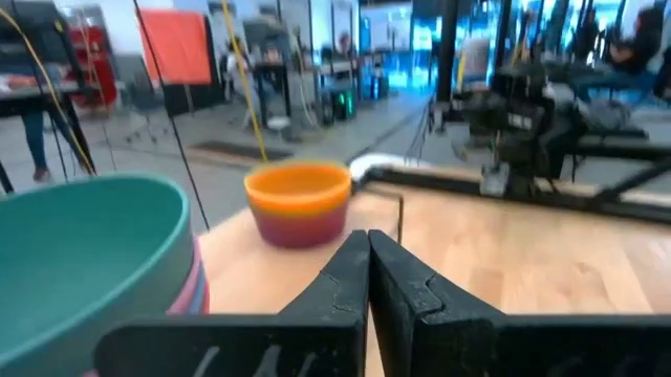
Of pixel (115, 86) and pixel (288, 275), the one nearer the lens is pixel (288, 275).
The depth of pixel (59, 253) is 21 centimeters.
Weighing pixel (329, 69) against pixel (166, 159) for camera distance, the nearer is pixel (166, 159).
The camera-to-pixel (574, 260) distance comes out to 57 centimeters.
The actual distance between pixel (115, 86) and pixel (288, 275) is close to 568 centimeters.
